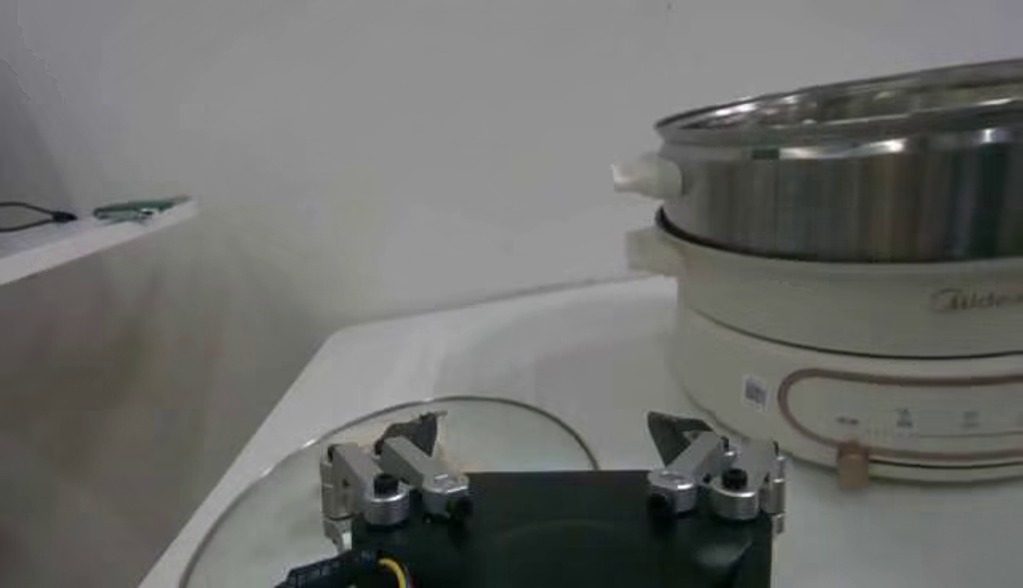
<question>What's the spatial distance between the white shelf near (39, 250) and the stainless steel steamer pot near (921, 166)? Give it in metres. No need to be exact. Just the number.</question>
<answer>0.59</answer>
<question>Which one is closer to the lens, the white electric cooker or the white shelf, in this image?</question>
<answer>white electric cooker</answer>
